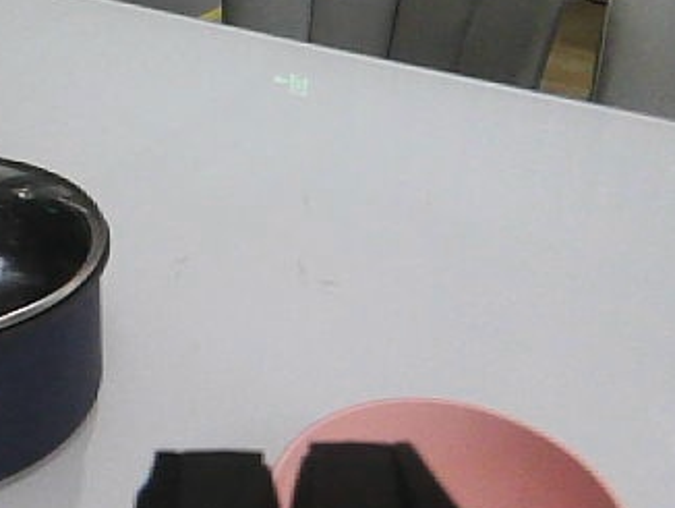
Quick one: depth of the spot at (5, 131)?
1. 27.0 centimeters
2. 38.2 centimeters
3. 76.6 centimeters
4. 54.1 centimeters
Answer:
3
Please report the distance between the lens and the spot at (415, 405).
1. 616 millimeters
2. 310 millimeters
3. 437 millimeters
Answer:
3
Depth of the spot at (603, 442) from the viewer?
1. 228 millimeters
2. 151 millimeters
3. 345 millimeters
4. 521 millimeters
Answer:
4
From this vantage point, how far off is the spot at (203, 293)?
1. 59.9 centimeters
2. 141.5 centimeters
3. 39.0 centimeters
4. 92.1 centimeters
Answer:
1
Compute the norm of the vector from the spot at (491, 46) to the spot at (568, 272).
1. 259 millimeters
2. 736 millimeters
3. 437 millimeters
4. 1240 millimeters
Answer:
2
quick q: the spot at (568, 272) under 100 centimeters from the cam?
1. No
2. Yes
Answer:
2
